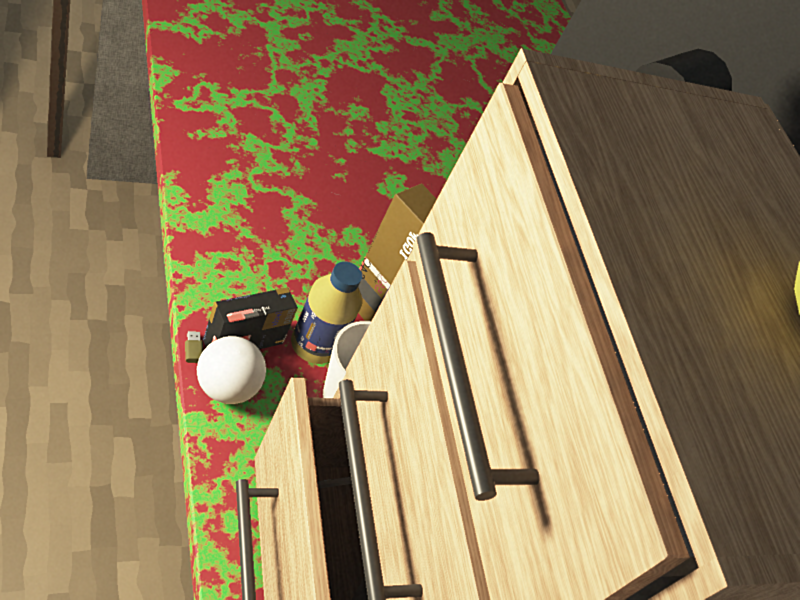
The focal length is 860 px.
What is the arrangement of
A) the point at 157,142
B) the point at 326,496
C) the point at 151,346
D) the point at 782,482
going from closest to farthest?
the point at 782,482 → the point at 326,496 → the point at 157,142 → the point at 151,346

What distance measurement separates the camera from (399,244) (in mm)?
897

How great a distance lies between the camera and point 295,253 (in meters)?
1.018

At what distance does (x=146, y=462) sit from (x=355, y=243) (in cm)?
97.4

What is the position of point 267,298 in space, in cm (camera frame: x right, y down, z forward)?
(-13.5, -0.2, 87.6)

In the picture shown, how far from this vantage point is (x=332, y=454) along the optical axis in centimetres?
82.4

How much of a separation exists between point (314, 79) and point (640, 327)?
0.932m

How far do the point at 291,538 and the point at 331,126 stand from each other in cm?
65.7

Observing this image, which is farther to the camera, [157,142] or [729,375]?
[157,142]

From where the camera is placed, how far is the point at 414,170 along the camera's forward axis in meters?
1.183

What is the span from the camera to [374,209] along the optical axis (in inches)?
43.68

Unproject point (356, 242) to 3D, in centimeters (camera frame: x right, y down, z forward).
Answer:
(-5.4, -7.1, 106.3)

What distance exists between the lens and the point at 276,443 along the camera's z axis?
749 millimetres

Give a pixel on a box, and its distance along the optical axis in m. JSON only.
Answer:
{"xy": [253, 318], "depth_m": 0.859}

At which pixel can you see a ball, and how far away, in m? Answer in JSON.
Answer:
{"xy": [231, 370], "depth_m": 0.819}

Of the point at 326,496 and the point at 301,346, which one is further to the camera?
the point at 301,346

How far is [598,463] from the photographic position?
378mm

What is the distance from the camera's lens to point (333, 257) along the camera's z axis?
1035 mm

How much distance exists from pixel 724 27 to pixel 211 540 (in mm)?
705
